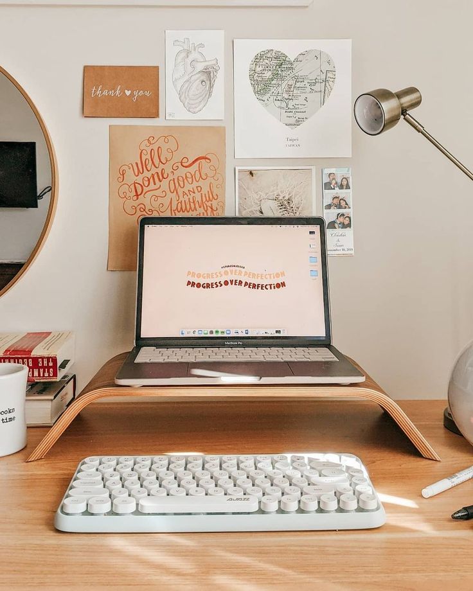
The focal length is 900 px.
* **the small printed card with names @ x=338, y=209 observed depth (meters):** 1.40
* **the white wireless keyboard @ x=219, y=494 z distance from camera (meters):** 1.01
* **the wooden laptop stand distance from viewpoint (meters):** 1.14
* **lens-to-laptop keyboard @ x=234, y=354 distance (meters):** 1.26
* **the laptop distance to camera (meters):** 1.34
